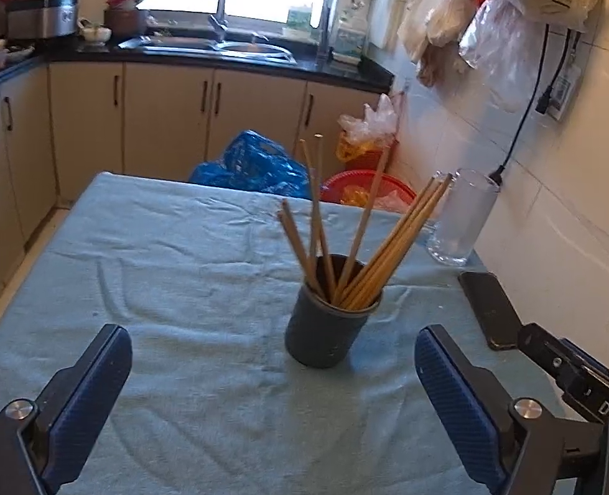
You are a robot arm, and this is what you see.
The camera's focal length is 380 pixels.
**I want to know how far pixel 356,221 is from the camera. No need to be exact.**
68 centimetres

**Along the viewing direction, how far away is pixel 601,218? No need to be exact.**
50 centimetres

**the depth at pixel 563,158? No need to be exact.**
60 centimetres

